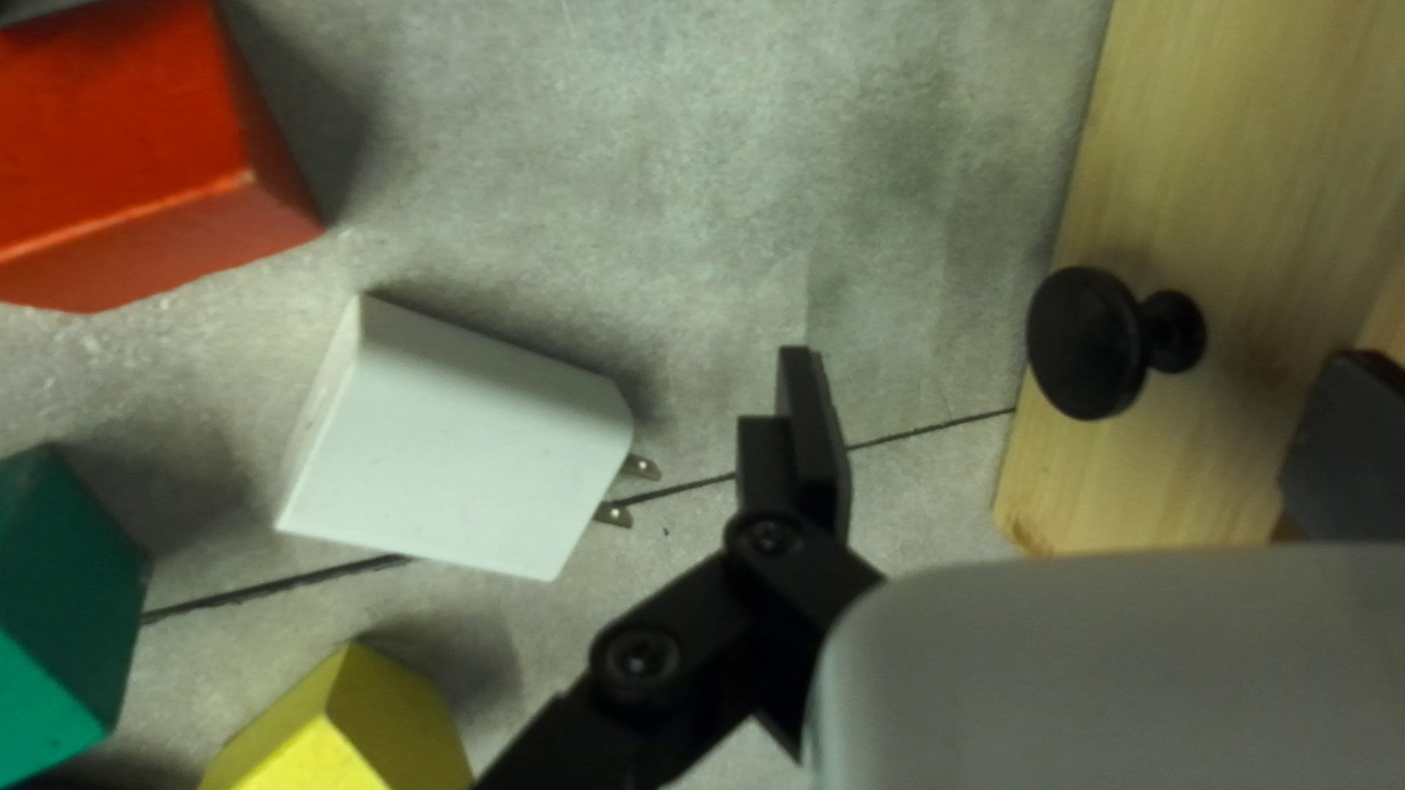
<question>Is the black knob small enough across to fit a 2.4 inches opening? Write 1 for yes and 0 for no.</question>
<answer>1</answer>
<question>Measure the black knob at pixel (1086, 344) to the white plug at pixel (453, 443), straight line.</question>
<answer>5.0 inches</answer>
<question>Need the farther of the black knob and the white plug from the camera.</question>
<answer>The black knob</answer>
